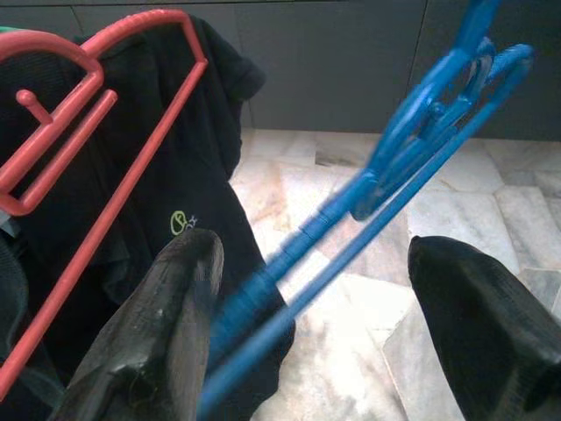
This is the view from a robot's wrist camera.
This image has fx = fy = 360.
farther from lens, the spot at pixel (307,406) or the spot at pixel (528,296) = spot at pixel (307,406)
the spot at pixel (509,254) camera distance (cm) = 94
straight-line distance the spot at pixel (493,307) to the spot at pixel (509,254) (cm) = 104
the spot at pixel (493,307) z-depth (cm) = 7
